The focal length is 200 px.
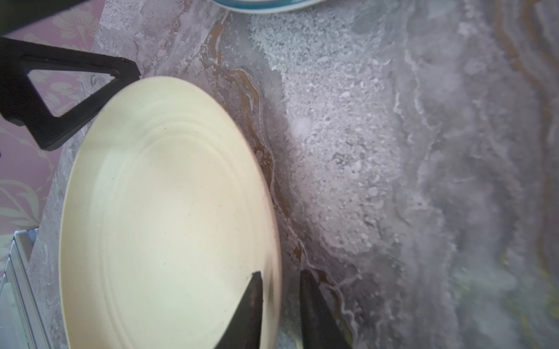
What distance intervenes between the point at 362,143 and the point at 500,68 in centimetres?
5.3

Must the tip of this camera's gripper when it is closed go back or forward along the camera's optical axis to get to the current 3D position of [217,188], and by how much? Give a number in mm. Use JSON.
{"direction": "forward", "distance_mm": 21}

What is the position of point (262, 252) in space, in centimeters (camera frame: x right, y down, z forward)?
(-0.9, 3.8, 9.8)

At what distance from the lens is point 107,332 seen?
149 mm

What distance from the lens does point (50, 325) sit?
226 mm

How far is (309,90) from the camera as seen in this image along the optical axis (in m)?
0.105

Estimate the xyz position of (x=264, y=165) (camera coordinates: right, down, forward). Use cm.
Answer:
(-0.9, -0.3, 11.4)

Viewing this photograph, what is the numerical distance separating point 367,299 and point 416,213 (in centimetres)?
4.1

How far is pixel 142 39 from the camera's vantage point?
17.8 centimetres

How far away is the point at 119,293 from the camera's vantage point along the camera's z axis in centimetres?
15.4

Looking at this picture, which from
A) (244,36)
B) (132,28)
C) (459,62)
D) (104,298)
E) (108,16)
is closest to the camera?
(459,62)

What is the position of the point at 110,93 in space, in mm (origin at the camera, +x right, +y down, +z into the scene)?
(-130, -55, 150)

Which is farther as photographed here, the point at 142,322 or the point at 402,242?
the point at 142,322

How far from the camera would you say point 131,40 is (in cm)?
18.7

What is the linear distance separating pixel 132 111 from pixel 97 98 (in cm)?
3.2

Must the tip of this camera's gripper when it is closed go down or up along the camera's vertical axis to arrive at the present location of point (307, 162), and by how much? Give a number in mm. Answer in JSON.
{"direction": "up", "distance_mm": 55}

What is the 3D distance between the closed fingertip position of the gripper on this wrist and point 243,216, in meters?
0.036

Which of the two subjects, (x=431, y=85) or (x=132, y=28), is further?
(x=132, y=28)

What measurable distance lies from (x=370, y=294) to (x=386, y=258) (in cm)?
1.7

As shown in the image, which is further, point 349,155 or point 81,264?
point 81,264

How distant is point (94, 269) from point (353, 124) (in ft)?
0.740

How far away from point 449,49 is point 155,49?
0.205 metres

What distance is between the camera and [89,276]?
16.3cm

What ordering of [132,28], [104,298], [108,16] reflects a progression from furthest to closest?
[108,16] → [132,28] → [104,298]

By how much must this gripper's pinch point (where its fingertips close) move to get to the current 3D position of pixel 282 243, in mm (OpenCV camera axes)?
(1, -14, 11)

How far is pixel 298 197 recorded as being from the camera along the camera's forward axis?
0.104 metres

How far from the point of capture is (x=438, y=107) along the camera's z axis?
80 millimetres
